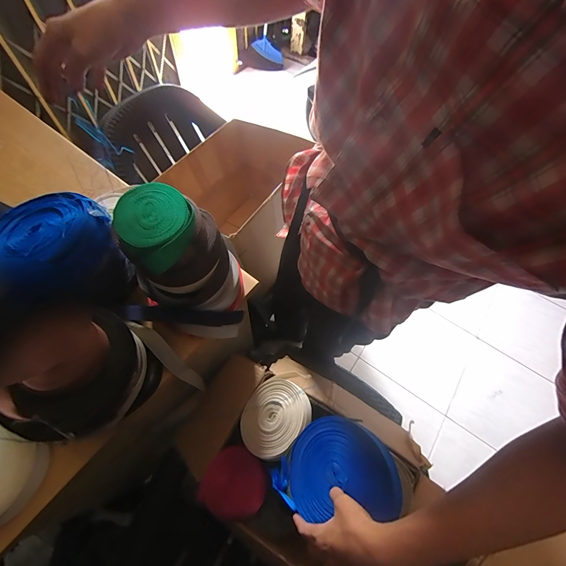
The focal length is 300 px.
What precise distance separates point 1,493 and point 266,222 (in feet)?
2.308

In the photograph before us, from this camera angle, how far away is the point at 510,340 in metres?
1.340

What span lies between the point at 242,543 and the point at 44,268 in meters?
0.734

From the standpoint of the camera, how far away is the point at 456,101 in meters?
0.170

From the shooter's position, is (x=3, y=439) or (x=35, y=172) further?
(x=35, y=172)

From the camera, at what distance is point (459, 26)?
0.148 meters

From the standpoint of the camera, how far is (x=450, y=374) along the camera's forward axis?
50.98 inches

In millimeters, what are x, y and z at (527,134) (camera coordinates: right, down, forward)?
(125, -76, 153)

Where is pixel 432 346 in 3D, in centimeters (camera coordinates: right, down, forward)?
(69.6, 29.4, 138.7)

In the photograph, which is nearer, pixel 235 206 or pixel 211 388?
pixel 211 388

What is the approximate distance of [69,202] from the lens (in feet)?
1.377

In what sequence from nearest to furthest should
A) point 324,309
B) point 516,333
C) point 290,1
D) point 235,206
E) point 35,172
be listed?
point 290,1 → point 35,172 → point 324,309 → point 235,206 → point 516,333

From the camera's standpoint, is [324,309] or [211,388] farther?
[324,309]

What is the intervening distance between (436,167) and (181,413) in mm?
691

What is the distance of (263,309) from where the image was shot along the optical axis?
105.7cm

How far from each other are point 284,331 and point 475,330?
88.6 cm

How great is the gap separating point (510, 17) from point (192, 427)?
74.1cm

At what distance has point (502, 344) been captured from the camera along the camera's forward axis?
1.336 metres

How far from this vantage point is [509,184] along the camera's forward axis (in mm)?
172

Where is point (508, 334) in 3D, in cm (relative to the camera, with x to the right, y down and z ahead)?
(101.4, 23.1, 134.3)

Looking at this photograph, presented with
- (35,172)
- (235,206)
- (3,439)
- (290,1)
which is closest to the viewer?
(290,1)

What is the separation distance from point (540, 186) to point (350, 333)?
0.886m

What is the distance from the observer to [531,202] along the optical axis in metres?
0.162
